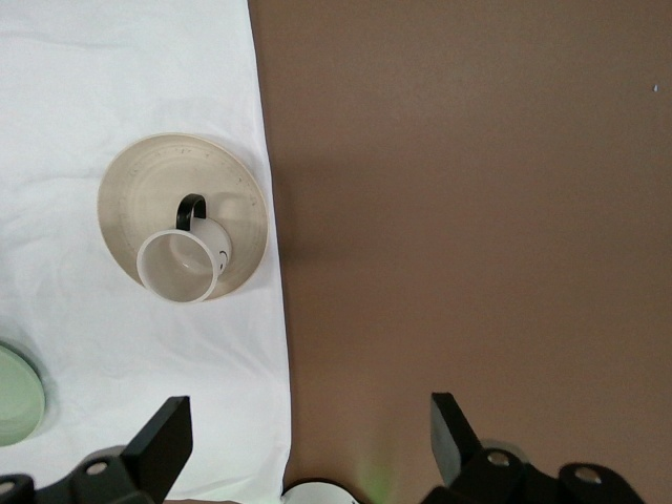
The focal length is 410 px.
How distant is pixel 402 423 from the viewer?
65.6 centimetres

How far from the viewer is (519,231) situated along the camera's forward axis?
54.8 cm

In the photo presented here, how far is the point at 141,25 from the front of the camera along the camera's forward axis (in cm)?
47.8

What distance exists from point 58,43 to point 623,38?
2.204 feet

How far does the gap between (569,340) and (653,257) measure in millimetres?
160

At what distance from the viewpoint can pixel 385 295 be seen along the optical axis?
23.03 inches

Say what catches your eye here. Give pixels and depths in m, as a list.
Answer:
- mug (184, 264): 0.567 m

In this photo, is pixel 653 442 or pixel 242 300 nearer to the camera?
pixel 242 300

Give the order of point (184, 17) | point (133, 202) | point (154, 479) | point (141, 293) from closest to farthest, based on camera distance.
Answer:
1. point (154, 479)
2. point (184, 17)
3. point (133, 202)
4. point (141, 293)

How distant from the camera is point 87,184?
54.1cm

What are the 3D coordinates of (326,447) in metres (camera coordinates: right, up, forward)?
(-0.021, -0.325, 0.677)

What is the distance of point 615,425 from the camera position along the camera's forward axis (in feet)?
2.110

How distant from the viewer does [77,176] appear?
538 mm

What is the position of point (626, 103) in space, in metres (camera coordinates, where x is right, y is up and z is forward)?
(0.353, 0.184, 0.493)

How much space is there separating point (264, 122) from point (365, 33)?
162mm

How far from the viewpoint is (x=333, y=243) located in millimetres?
563

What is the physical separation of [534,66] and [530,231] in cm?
20.6

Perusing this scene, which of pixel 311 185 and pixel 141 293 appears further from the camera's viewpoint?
pixel 141 293
